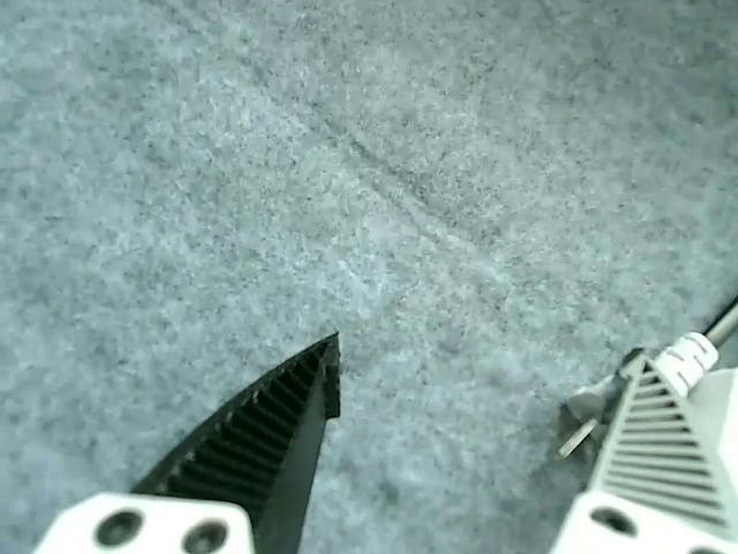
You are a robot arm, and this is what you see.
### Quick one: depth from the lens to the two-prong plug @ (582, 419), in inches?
4.8 inches

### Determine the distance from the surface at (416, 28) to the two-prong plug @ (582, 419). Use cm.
11.5 centimetres

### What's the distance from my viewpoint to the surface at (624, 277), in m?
0.135 metres

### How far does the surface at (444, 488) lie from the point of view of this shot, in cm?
11.3 centimetres

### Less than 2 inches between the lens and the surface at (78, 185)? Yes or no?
no

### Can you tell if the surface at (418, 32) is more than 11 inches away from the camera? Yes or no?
no

